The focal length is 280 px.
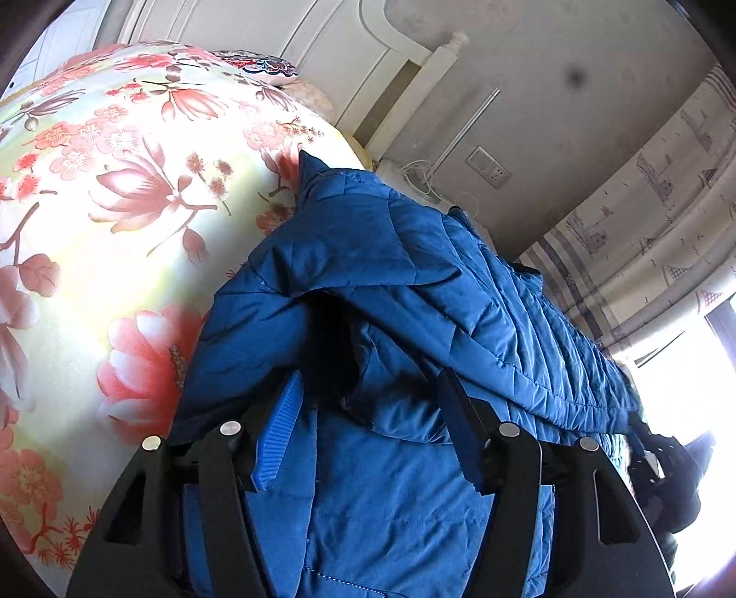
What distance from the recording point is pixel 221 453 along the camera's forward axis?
6.0 cm

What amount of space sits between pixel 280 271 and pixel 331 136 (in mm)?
269

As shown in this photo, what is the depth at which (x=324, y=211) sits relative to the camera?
0.482 feet

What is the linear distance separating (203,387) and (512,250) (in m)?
1.248

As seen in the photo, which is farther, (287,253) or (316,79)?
(316,79)

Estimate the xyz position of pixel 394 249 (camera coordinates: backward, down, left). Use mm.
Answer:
(-127, -25, -11)

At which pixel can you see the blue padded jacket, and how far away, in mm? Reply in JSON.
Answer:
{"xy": [404, 285], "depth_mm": 123}

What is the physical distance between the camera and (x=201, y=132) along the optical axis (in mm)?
145

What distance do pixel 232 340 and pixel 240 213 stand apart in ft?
0.342

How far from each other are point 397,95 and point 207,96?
0.815 meters

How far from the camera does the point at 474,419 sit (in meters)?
0.082

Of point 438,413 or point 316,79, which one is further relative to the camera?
point 316,79

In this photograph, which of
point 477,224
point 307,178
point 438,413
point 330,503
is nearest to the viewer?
point 330,503

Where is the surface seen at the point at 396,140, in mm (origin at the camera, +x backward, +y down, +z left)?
(-879, -575, -93)

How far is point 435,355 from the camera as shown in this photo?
119 mm

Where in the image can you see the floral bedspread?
(115,193)

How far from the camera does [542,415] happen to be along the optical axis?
0.486 feet

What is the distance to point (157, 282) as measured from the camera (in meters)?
0.107

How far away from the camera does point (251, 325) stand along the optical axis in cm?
10.6
